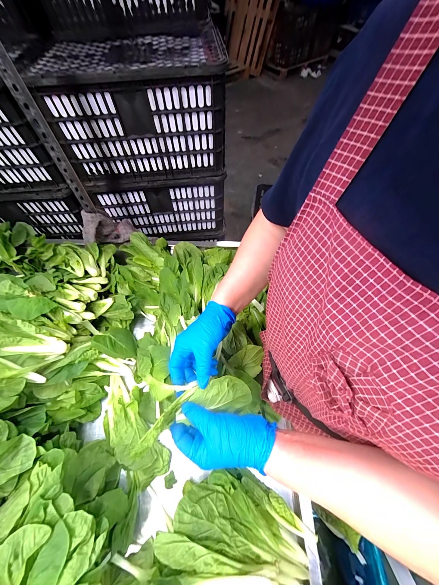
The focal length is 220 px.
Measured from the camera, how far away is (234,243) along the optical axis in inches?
27.30

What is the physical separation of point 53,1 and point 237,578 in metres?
1.229

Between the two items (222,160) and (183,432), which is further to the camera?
(222,160)

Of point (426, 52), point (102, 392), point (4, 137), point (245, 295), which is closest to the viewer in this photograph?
point (426, 52)

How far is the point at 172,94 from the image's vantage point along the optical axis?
0.526 meters

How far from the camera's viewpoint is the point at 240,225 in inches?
72.36

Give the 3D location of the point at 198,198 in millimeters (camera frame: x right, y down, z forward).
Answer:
(-75, -338, 788)

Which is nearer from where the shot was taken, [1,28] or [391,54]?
[391,54]

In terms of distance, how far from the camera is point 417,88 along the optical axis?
15.1 centimetres

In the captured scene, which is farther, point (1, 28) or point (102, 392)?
point (1, 28)

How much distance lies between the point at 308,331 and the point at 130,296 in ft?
1.439

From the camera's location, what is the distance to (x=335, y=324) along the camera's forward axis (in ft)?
0.634

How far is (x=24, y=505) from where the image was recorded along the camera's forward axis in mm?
301

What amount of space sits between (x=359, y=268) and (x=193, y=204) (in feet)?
2.434

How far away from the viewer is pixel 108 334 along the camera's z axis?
508 mm

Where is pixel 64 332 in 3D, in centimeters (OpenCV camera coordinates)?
(-33.1, 8.7, 47.1)

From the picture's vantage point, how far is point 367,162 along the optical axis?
0.583 feet

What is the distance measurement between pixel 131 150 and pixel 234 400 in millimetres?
702

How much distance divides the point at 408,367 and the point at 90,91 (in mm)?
757

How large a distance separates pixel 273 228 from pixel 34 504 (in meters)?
0.536

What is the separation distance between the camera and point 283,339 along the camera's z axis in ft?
1.003

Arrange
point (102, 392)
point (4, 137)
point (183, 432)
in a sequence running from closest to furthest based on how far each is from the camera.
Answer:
point (183, 432) → point (102, 392) → point (4, 137)

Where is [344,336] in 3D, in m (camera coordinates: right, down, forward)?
(0.106, 0.037, 0.187)
